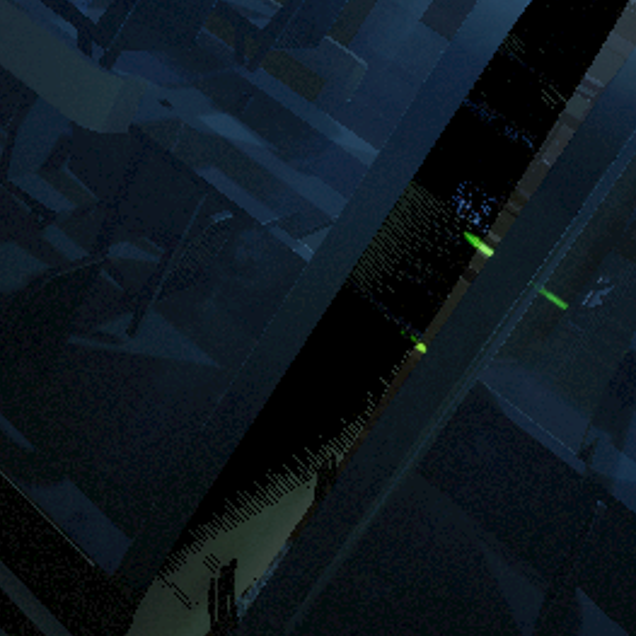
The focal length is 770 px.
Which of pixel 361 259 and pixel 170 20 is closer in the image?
pixel 361 259

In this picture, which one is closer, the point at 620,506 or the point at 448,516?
the point at 620,506

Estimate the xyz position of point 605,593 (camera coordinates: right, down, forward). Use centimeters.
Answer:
(179, 165, 505)

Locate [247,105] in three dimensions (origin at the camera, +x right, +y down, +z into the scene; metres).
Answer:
(-0.38, -1.18, 4.16)

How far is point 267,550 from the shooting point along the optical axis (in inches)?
214

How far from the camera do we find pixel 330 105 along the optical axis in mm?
9393

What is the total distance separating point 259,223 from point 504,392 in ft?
23.8

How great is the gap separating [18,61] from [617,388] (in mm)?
2953

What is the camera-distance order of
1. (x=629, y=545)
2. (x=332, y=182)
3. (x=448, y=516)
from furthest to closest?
(x=448, y=516) > (x=629, y=545) > (x=332, y=182)

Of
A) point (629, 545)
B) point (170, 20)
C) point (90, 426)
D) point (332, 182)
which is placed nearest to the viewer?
point (170, 20)

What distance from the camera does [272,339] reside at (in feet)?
8.38

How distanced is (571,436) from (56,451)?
268 inches

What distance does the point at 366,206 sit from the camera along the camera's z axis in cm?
235

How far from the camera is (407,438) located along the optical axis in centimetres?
243

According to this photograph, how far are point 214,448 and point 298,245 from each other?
290cm

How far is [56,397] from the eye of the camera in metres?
4.55

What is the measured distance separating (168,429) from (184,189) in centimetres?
180

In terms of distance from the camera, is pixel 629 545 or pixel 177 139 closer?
pixel 177 139

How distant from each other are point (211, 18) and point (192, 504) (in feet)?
27.7

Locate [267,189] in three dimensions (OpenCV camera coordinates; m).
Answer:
(-0.21, -0.56, 3.29)

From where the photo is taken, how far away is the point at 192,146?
3286 millimetres

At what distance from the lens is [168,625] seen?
12.7 feet

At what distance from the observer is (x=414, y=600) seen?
4.61m
